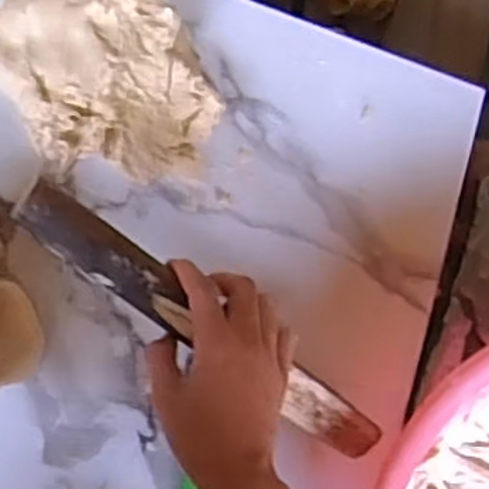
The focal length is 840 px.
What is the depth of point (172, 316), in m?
0.56
